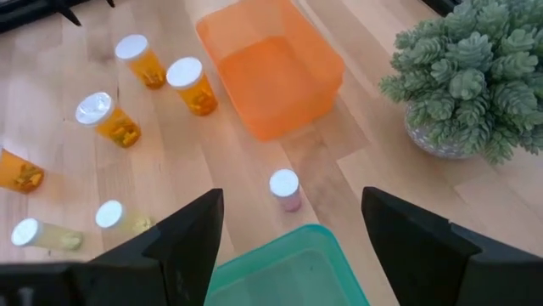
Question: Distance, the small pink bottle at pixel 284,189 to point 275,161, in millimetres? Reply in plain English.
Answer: In the real scene, the small pink bottle at pixel 284,189 and point 275,161 are separated by 86 mm, point to point.

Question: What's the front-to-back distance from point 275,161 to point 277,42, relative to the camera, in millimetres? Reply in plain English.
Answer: Along the viewing axis, point 277,42 lies beyond point 275,161 by 89 mm.

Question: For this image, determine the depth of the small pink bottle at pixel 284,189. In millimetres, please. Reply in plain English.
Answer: In this image, the depth of the small pink bottle at pixel 284,189 is roughly 247 mm.

